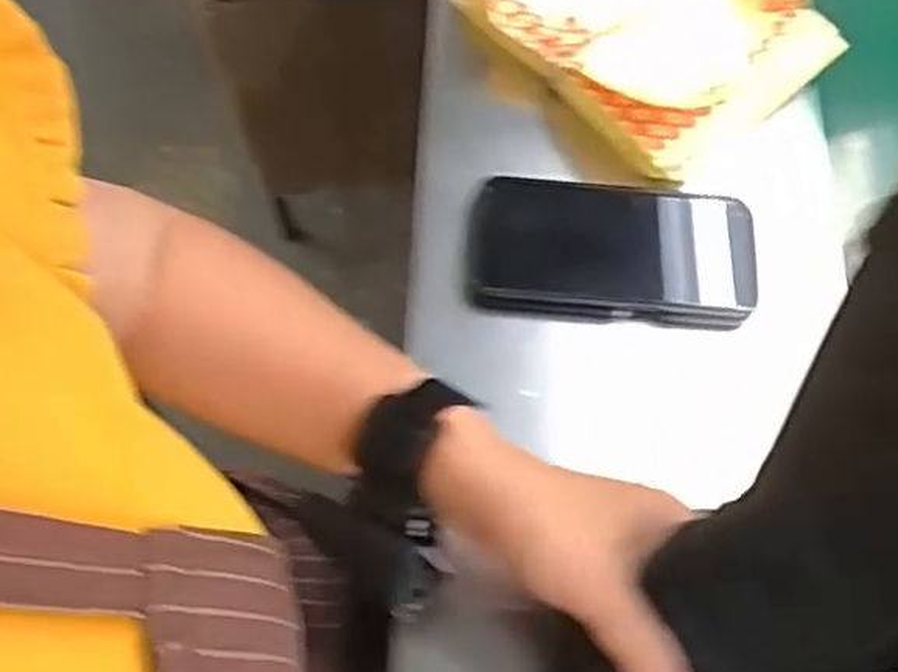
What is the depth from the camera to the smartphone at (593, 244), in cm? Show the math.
Opposite edges: (465, 241), (757, 266)
Actual size across the view ≈ 16.8 cm
Apparent size = sqrt((757 - 465)^2 + (266 - 241)^2) = 293 px
Focal length ≈ 930 px
Depth = focal length * actual size / apparent size = 930 * 16.8 / 293 = 53.3 cm
